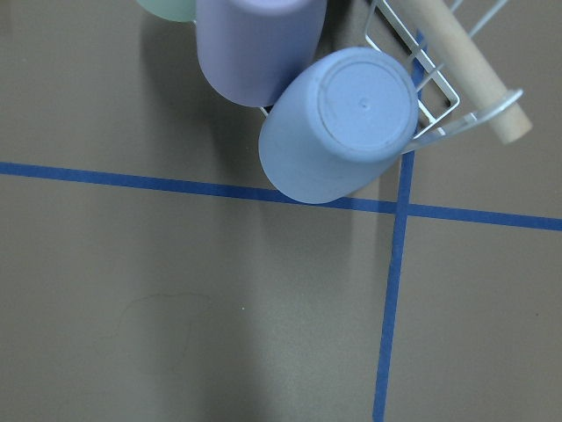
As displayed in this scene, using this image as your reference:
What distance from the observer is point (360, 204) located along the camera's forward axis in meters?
0.36

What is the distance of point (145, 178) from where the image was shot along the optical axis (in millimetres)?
350

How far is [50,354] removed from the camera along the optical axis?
0.36 meters

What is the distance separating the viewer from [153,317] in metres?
0.36

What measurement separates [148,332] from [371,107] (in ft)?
0.94

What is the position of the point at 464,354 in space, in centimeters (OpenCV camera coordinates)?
(16.5, 13.1, 36.5)

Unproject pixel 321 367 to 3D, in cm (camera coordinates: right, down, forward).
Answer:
(3.7, 14.2, 36.5)

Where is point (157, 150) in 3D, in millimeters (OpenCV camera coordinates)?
(-106, -51, 349)

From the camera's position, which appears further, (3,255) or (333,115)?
(3,255)

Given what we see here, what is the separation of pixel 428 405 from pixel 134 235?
0.30 m

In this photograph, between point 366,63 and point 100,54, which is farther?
point 100,54

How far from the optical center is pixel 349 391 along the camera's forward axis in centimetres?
36.6

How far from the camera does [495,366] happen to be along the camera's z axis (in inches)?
14.40

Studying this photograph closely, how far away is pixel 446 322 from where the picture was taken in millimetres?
363

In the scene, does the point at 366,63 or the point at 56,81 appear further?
the point at 56,81

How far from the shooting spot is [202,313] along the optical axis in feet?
1.18

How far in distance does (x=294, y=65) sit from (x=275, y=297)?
0.692ft

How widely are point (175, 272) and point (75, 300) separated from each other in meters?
0.09

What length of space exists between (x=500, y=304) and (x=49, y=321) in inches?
15.75

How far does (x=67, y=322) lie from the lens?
13.94 inches

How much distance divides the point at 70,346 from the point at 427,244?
0.33 m
